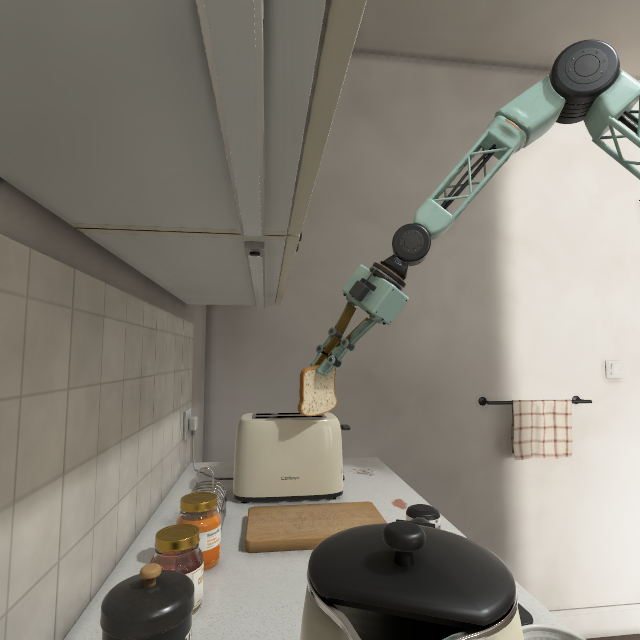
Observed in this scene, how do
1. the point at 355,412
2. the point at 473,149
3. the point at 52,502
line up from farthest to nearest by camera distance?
the point at 355,412
the point at 473,149
the point at 52,502

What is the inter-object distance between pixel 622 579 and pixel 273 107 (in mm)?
2553

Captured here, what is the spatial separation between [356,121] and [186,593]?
77.61 inches

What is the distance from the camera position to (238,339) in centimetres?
179.0

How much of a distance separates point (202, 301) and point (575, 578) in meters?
2.054

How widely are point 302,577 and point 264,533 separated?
0.431ft

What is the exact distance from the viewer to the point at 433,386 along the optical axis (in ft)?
6.180

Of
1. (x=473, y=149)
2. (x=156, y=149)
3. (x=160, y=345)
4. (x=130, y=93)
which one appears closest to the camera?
(x=130, y=93)

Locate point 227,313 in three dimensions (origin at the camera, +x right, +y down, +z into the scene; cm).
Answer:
(-40.0, -2.8, 179.4)

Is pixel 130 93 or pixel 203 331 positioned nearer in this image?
pixel 130 93

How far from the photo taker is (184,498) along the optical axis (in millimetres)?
691

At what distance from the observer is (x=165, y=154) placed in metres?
0.351

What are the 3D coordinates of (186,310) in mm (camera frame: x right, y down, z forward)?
(-431, -31, 1341)

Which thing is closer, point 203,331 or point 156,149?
point 156,149

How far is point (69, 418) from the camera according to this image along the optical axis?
0.511 meters

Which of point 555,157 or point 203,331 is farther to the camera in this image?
point 555,157

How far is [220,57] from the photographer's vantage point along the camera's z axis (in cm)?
22.0

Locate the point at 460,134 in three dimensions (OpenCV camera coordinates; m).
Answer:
(0.681, -0.900, 2.014)

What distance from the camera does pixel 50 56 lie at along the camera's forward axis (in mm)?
237

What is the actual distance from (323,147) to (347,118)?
179.8 cm

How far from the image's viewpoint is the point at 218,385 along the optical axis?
1762 millimetres

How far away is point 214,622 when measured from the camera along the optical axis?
534 millimetres

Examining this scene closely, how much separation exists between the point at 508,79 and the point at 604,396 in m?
1.626
